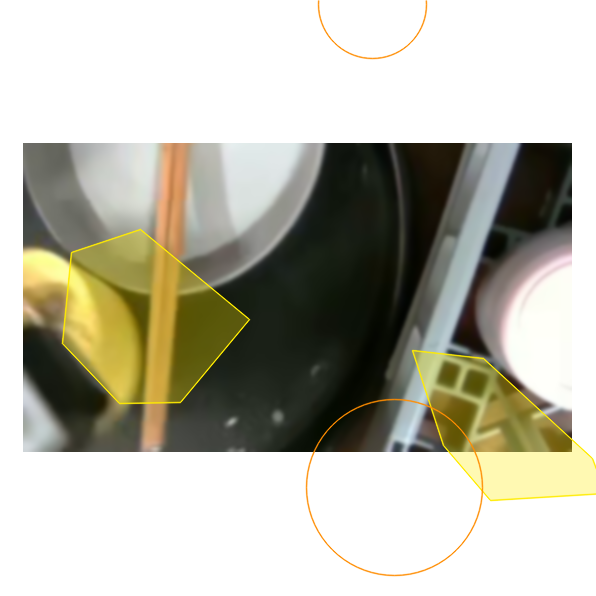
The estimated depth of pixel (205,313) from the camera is 33.2 centimeters.
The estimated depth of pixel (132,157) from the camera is 32.7 centimeters.
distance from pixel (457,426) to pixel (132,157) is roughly 23.8 centimeters
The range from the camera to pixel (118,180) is 33.1 centimeters.
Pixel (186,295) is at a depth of 33.3 centimeters.
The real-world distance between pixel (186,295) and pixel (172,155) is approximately 8.3 centimeters.
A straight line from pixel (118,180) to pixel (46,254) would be 6.3 centimeters long.
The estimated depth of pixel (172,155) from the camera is 30.7 centimeters.
